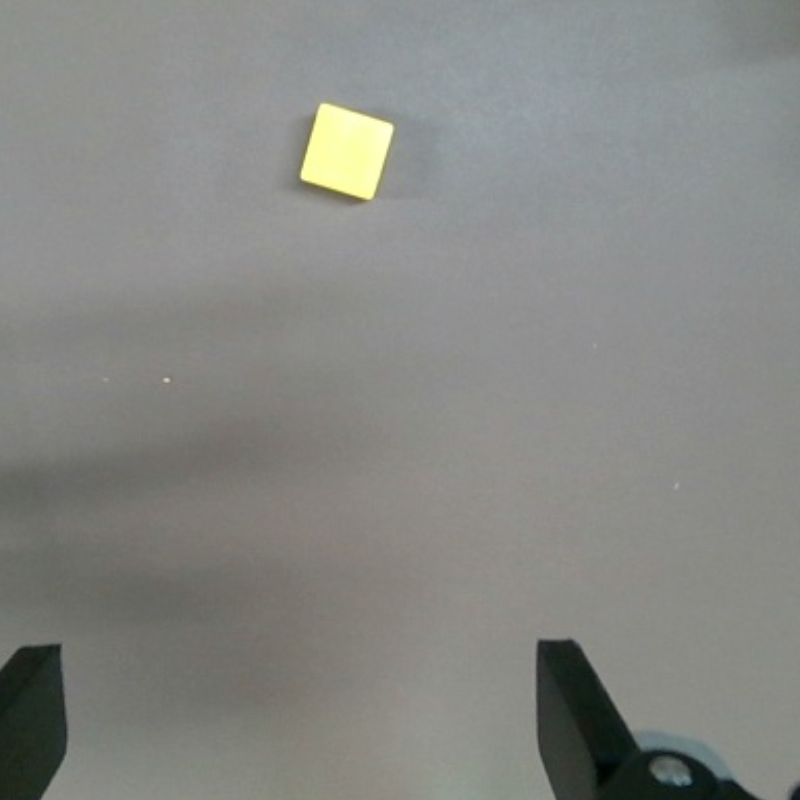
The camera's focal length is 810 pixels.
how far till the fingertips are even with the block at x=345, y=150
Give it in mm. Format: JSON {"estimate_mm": 369}
